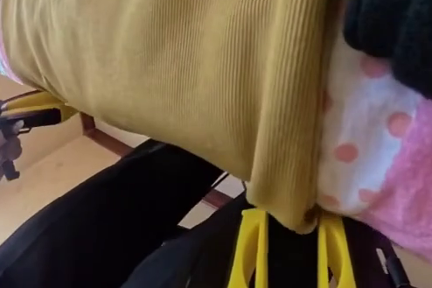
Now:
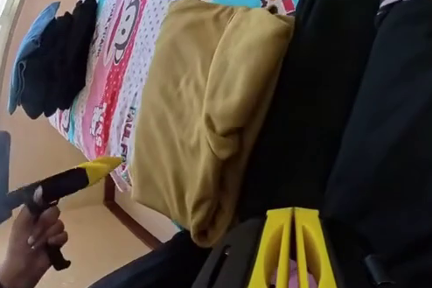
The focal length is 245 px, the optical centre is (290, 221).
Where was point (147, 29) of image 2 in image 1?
out of view
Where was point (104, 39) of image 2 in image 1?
out of view
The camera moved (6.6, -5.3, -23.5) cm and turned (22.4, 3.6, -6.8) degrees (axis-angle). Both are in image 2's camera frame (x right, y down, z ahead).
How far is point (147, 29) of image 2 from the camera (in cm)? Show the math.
In image 1: out of view, so can't triangulate
Depth ≈ 32.3 cm
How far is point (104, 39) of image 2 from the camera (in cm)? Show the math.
In image 1: out of view, so can't triangulate
Depth ≈ 40.3 cm
